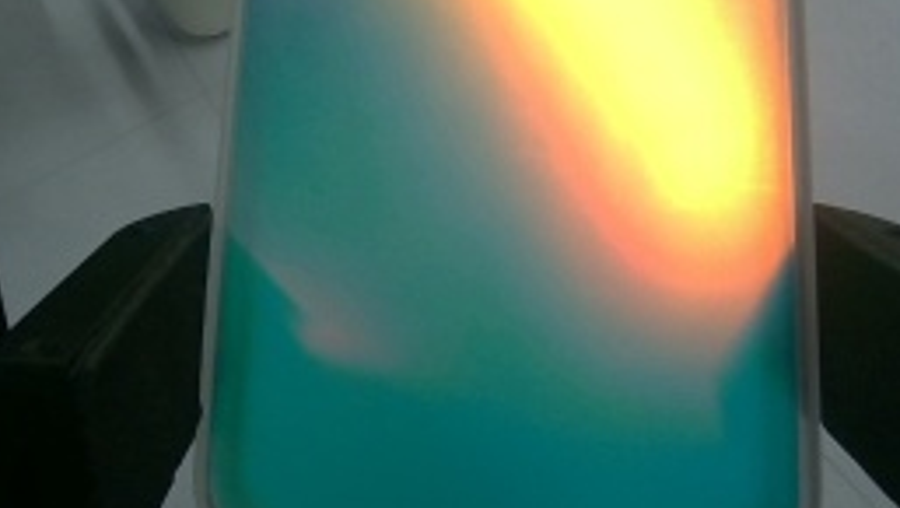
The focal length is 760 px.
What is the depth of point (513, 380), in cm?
7.8
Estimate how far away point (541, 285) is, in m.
0.08
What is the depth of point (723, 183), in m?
0.08
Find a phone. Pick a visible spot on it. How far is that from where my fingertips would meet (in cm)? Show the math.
Where the fingertips would meet: pixel (493, 257), depth: about 11.2 cm
Phone: pixel (509, 383), depth: about 7.8 cm
Ahead = object depth - fingertip depth = 7.8 - 11.2 = -3.4 cm
Right of the fingertips: about -0.1 cm
Down from the fingertips: about 1.1 cm
Distance = sqrt(ahead^2 + right^2 + down^2) = sqrt((-3.4)^2 + (-0.1)^2 + 1.1^2) = 3.6 cm
